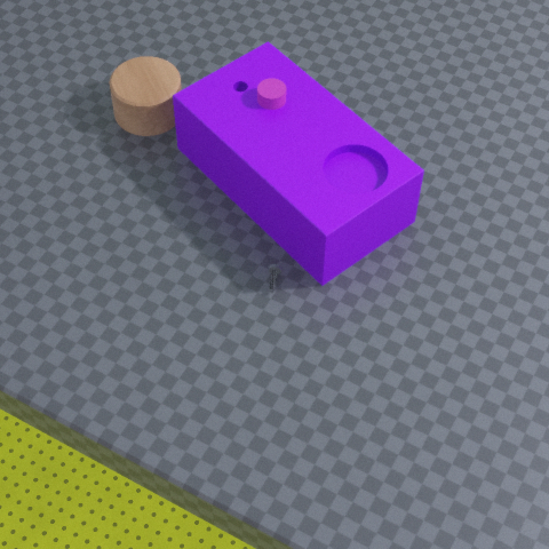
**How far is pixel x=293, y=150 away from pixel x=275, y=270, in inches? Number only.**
2.6

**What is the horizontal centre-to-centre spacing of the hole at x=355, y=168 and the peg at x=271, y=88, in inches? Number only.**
2.7

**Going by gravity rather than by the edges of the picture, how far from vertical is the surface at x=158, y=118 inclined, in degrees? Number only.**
0

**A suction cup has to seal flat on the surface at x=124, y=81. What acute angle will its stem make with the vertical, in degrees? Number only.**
0

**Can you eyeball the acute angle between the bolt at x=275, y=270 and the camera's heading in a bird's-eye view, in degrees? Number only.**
8

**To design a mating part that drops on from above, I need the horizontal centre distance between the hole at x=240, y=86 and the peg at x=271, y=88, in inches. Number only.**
0.8

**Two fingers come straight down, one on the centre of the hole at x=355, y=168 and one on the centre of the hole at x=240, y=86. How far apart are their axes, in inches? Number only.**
3.5

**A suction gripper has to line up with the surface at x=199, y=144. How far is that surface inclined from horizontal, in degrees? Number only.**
90

